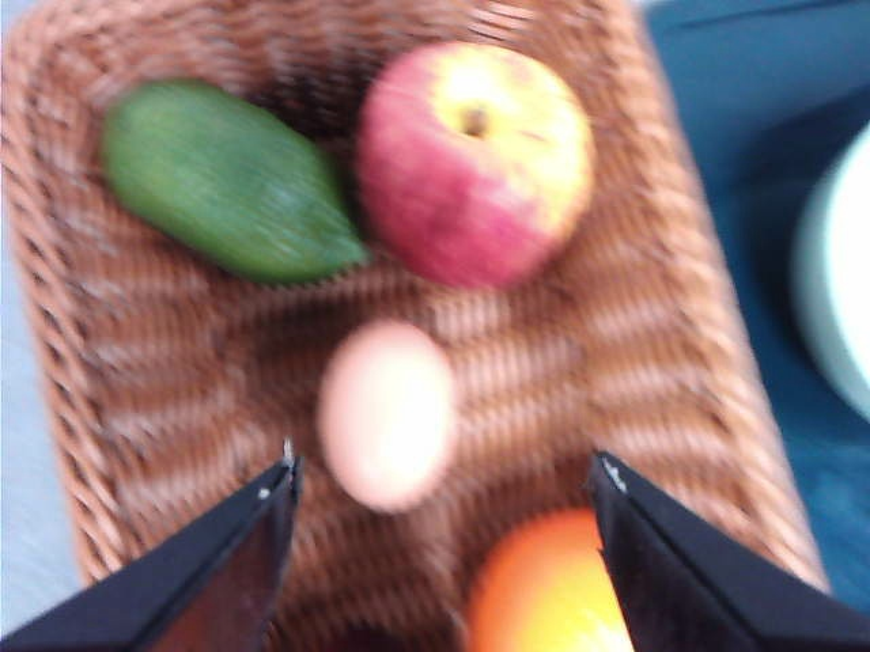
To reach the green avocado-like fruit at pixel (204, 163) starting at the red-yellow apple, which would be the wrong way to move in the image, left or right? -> Right.
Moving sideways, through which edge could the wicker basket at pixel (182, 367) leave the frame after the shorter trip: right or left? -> Left.
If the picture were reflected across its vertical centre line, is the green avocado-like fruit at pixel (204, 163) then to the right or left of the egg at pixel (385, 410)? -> Right.
